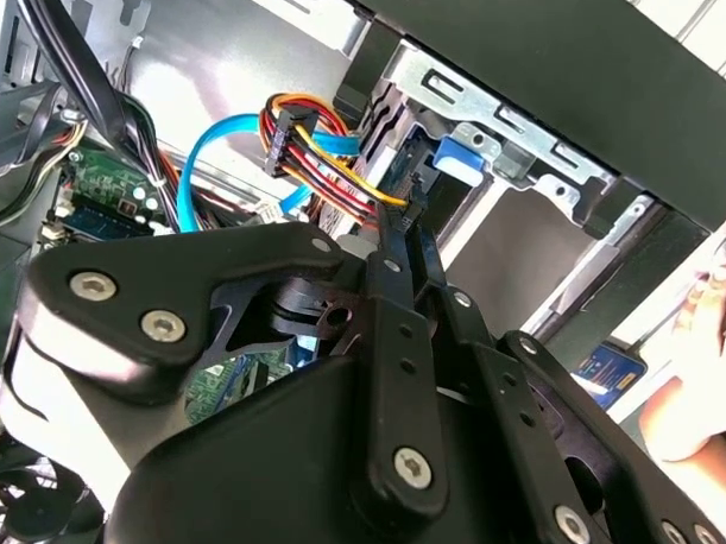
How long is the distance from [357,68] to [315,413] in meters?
0.098

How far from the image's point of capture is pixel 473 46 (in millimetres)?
126

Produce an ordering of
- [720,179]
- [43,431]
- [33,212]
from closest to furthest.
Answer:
[43,431] < [720,179] < [33,212]

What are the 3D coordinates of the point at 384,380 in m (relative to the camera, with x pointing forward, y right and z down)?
(0.077, 0.004, 0.018)

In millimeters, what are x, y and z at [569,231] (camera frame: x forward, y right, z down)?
(202, 89, -18)

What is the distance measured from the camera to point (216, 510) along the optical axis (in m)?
0.056

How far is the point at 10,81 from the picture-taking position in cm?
27.0

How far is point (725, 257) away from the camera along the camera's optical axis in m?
0.362

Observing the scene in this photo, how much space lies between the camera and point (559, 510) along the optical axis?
67 mm

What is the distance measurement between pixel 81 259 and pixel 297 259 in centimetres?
4.1

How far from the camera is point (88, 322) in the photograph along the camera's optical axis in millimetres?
65

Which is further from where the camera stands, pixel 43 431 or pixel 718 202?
pixel 718 202

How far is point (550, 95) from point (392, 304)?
0.265 ft

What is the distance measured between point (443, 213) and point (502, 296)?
8.3 cm

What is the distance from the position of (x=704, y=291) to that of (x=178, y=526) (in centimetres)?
42.6

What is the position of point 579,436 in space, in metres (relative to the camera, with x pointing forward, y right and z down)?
(0.097, 0.045, 0.034)

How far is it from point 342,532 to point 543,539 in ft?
0.087

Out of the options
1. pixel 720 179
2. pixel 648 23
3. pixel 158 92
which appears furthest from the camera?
pixel 158 92

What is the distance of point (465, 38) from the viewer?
12.5cm

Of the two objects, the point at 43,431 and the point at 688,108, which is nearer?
the point at 43,431

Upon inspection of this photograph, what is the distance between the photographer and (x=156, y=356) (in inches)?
2.60

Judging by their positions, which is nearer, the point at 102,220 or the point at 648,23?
the point at 648,23

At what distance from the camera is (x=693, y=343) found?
0.372 m
